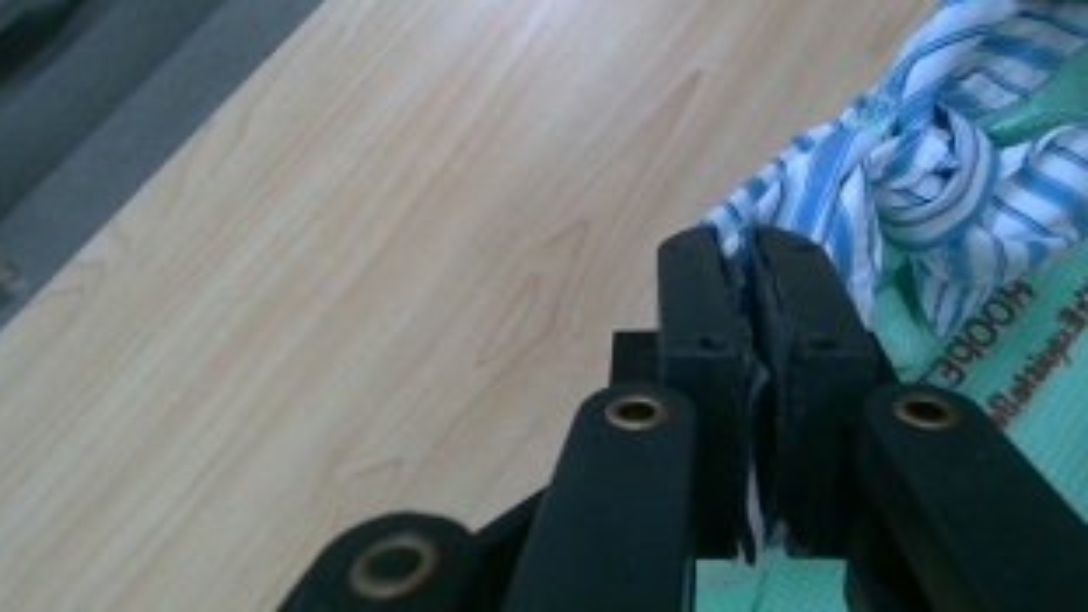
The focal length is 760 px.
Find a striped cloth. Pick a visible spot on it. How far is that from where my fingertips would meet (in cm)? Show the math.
Where the fingertips would meet: pixel (723, 292), depth ≈ 11.2 cm
Striped cloth: pixel (893, 183), depth ≈ 13.0 cm
Forward = object depth - fingertip depth = 13.0 - 11.2 = 1.8 cm
Right of the fingertips ≈ 3.1 cm
Down from the fingertips ≈ -1.8 cm
Straight-line distance = √(forward² + right² + down²) = √(1.8² + 3.1² + (-1.8)²) = 4.0 cm
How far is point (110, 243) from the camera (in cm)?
30.9
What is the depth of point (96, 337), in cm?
28.9
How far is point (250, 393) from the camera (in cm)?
26.2
